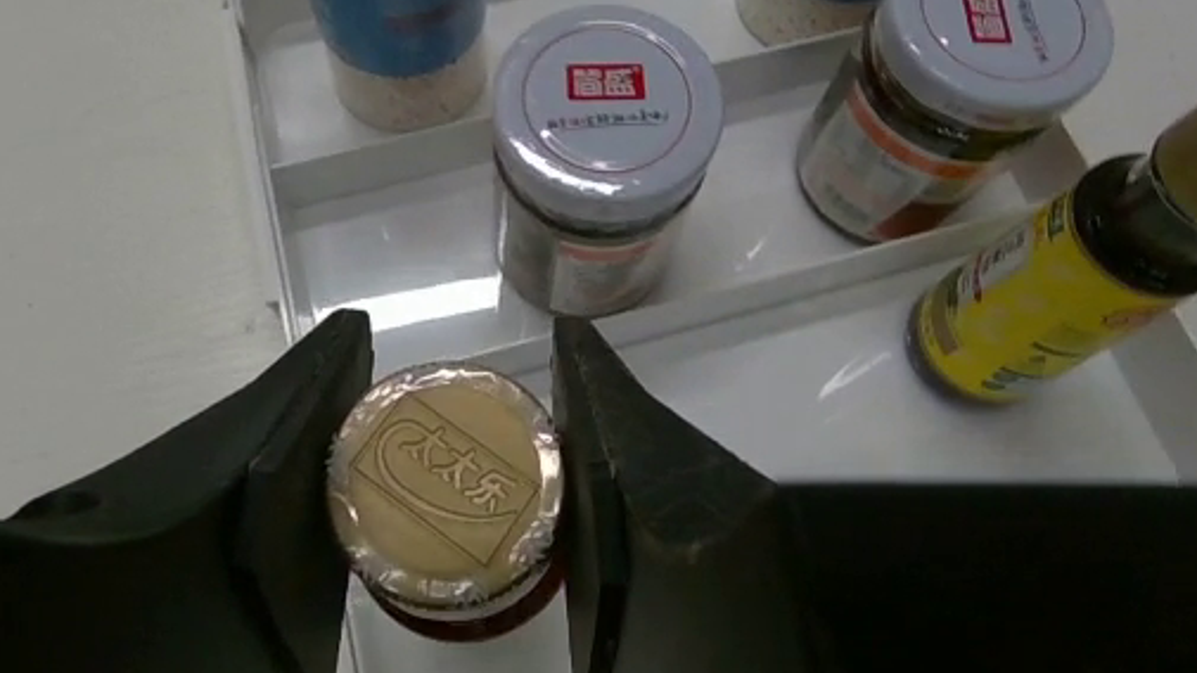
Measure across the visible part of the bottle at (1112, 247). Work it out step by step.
Real span ≈ 3.6 cm
Edges: (1074, 188), (1156, 316)
Span in pixels = √((1156 - 1074)² + (316 - 188)²) = 152 px
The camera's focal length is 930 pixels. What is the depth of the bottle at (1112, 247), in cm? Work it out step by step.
Depth = focal length × real span / span in pixels = 930 × 3.6 / 152 = 22.0 cm
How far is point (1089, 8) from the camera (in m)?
0.25
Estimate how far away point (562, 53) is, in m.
0.25
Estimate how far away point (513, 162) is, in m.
0.24
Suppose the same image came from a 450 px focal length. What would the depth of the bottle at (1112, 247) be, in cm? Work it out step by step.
Depth = focal length × real span / span in pixels = 450 × 3.6 / 152 = 10.7 cm
